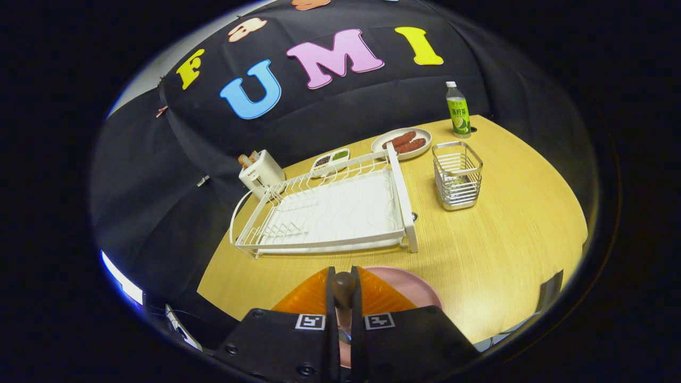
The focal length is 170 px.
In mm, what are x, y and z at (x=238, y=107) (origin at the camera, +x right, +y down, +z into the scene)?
(-516, -511, 617)

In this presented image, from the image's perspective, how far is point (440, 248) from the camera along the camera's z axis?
0.795ft

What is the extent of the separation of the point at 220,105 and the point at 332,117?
0.610 metres

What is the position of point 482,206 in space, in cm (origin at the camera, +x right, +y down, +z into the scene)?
(25.9, 1.7, 25.1)

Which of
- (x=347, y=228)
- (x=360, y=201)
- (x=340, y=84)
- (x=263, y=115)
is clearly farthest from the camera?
(x=263, y=115)

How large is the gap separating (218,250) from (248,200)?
349 millimetres

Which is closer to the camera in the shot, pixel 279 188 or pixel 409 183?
pixel 409 183

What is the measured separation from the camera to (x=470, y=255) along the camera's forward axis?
0.205m

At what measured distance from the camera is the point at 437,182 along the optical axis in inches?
12.32

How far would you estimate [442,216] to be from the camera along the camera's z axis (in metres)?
0.284

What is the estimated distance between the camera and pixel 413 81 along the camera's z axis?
20.80 inches

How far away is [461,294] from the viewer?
166mm

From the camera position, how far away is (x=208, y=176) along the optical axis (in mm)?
838

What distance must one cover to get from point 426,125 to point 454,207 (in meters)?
0.489

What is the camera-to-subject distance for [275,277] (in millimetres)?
333

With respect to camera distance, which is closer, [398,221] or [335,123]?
[398,221]

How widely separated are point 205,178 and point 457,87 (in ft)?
4.933

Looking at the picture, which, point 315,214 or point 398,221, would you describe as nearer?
point 398,221

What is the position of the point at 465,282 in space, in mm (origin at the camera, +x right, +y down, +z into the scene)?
(175, 139, 177)

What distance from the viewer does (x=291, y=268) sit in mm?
338

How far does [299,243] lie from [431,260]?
0.751ft

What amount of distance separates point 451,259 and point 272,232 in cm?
44.3

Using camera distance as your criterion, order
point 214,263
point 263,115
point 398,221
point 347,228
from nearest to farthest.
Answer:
point 398,221
point 347,228
point 214,263
point 263,115
